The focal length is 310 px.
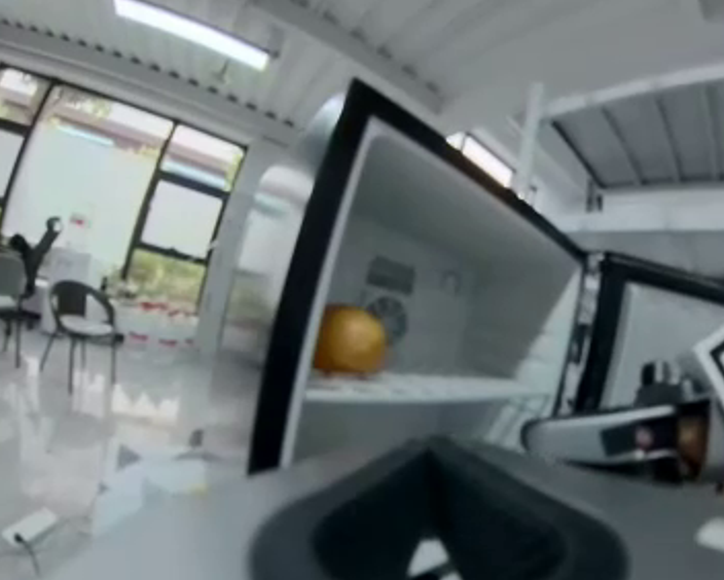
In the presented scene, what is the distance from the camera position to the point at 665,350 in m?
0.304

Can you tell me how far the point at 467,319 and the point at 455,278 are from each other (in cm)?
8.1

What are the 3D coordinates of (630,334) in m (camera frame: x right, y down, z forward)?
(0.366, 0.064, 0.327)

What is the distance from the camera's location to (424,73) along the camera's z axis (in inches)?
81.93

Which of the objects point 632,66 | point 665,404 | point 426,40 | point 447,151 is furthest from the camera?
point 426,40

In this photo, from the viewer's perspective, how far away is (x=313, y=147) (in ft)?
0.746

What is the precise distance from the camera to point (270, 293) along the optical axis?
214 mm

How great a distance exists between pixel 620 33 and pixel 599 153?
1.003 meters

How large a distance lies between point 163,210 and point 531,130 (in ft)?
11.844

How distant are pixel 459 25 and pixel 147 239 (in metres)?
3.503

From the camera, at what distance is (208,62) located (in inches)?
100.39

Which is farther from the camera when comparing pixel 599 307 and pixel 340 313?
pixel 599 307

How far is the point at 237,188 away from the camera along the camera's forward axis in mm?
3430

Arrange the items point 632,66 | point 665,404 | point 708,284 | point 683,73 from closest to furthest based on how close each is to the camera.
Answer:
point 665,404 < point 708,284 < point 683,73 < point 632,66

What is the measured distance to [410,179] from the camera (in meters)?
0.276

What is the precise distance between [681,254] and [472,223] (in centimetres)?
74.8

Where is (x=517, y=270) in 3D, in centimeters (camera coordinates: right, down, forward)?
(25.5, -3.3, 46.8)

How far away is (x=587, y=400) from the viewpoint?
13.14 inches

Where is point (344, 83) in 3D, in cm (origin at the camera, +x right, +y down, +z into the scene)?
(-21.5, -184.0, 249.8)

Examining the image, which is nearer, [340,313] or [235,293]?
[340,313]

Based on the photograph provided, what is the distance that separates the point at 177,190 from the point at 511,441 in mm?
3857

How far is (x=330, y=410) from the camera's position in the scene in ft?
1.443
